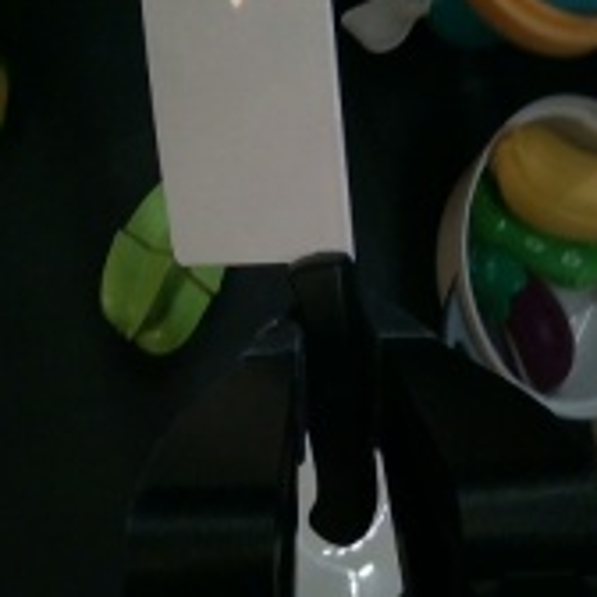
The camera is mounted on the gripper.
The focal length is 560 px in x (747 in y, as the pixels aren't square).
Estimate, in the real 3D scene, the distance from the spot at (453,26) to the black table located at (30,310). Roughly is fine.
Approx. 0.25 m.

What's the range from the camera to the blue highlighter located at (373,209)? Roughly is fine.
Not found.

